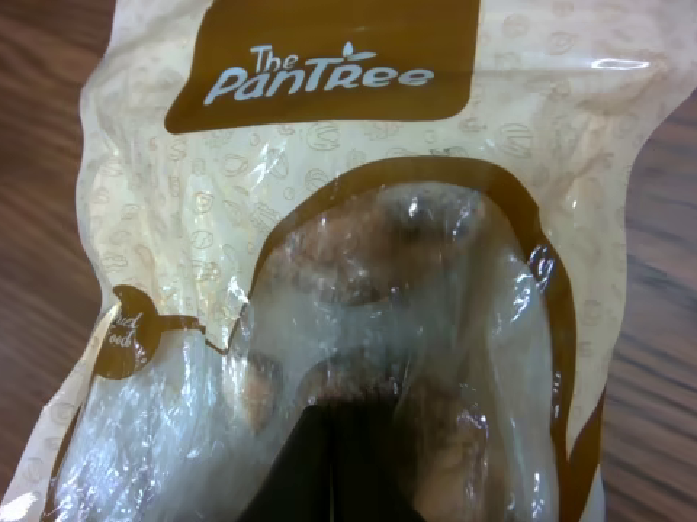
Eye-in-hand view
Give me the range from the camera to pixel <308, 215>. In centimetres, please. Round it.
around 11 centimetres

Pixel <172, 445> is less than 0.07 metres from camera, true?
no

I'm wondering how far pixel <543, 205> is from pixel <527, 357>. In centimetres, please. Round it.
around 3 centimetres

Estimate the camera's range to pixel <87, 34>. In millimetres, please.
around 147 millimetres

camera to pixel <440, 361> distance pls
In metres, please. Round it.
around 0.10 metres

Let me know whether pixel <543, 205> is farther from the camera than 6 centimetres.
yes

